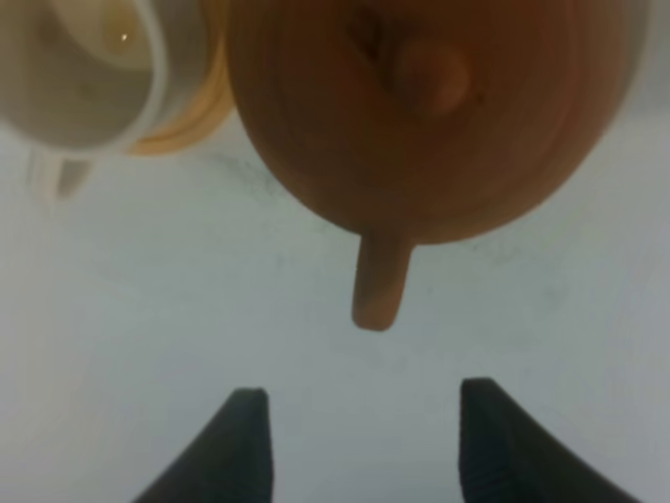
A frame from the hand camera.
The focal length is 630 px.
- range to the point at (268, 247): 0.231 m
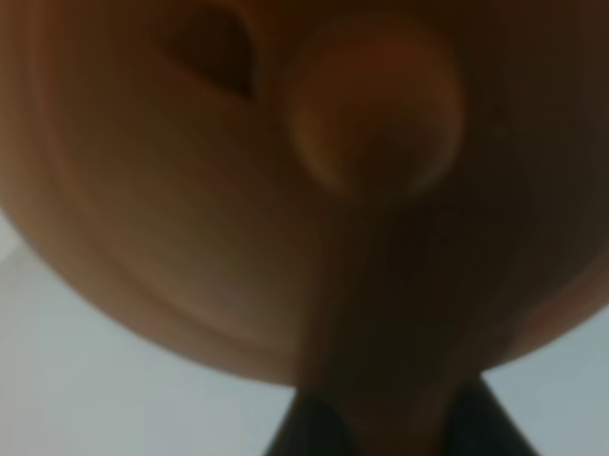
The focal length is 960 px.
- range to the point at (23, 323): 0.326 m
